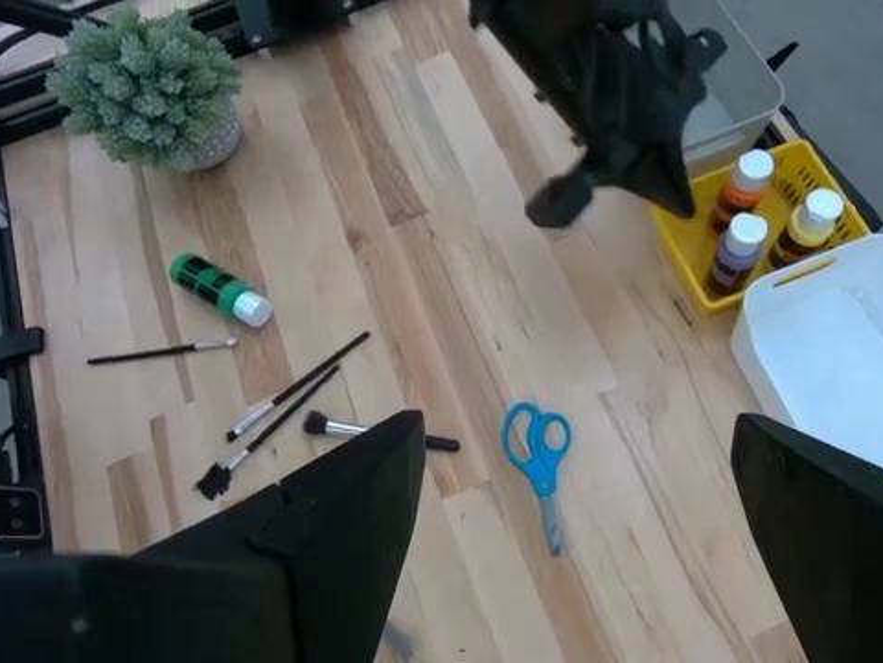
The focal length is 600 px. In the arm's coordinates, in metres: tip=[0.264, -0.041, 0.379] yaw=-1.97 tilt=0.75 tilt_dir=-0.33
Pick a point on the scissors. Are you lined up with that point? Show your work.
Scissors: pixel (538, 466)
Spot straight below the gripper: (572, 545)
Error right in the image ~ -0.027 m
Error up in the image ~ 0.060 m
Image right, in the arm's axes = (cos(yaw), sin(yaw)) = (cos(-1.97), sin(-1.97)) = (-0.389, -0.921)
Image up, in the arm's axes = (-sin(yaw), cos(yaw)) = (0.921, -0.389)
Move = error right * image right + error up * image up = -0.027 * (-0.389, -0.921) + 0.060 * (0.921, -0.389) = (0.066, 0.002) m
Goal = tip + move = (0.264, -0.041) + (0.066, 0.002) = (0.330, -0.039) m
Length of the move = sqrt(0.066**2 + 0.002**2) = 0.066 m
Lined up (within 0.02 m)? 0.066 >= 0.02, so no
